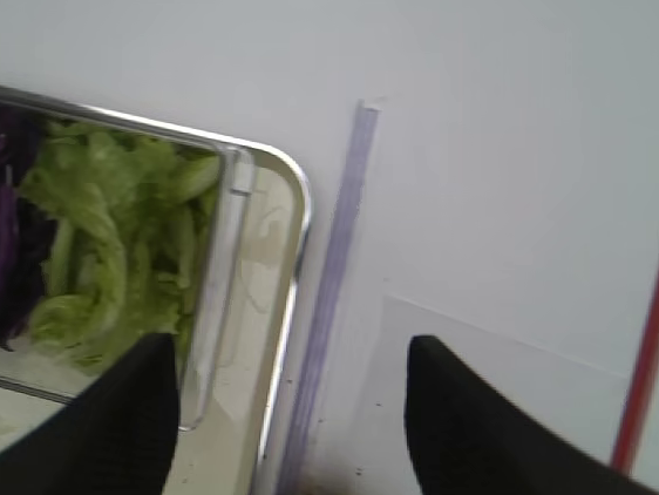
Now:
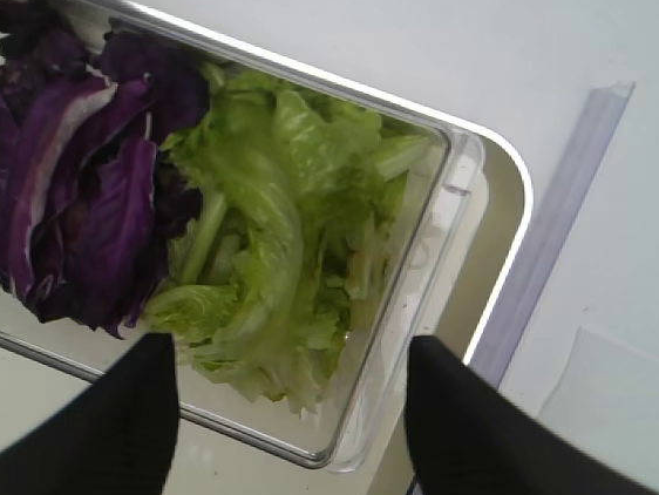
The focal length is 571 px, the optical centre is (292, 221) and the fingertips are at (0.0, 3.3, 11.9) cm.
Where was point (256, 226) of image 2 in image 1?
[101, 242]
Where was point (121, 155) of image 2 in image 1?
out of view
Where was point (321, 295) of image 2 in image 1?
[157, 288]
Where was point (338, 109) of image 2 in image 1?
[139, 141]
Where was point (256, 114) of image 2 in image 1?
[77, 152]
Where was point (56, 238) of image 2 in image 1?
out of view
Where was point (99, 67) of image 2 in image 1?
out of view
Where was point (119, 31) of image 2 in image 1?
out of view
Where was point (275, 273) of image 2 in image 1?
[120, 277]
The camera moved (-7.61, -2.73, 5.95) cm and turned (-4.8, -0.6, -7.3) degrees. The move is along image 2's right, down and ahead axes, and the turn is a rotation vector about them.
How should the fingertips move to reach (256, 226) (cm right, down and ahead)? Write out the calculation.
Same point in image 1: (101, 242)
Lens distortion: small
With the camera's turn undone = (101, 242) rotated by (4.8, 0.6, 7.3) degrees = (109, 170)
Parallax in x = 109 - 256 = -147 px
Pixels from centre = 109 - 292 = -183 px
Depth = (focal length * move right - pixels from centre * move ahead) / parallax = (571 * (-7.61) - (-183) * 5.95) / (-147) = (-4345.31 - (-1088.85)) / (-147) = -3256.46 / (-147) = 22.2 cm
Right of the camera = (x - centre x) * depth / focal length = (256 - 292) * 22.2 / 571 = -1.4 cm
Down from the camera = (y - centre y) * depth / focal length = (226 - 221) * 22.2 / 571 = 0.2 cm
From the fingertips = (right, down, depth) - fingertips = (-1.4, 0.2, 22.2) - (0.0, 3.3, 11.9) = (-1.4, -3.1, 10.3) cm
Would the fingertips close on that exact spot? no
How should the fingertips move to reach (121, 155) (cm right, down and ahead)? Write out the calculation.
Same point in image 1: out of view, so can't triangulate
Depth ≈ 22.9 cm
Right of the camera = (x - centre x) * depth / focal length = (121 - 292) * 22.9 / 571 = -6.9 cm
Down from the camera = (y - centre y) * depth / focal length = (155 - 221) * 22.9 / 571 = -2.6 cm
From the fingertips = (right, down, depth) - fingertips = (-6.9, -2.6, 22.9) - (0.0, 3.3, 11.9) = (-6.9, -5.9, 11.0) cm
Would the fingertips close on that exact spot? no
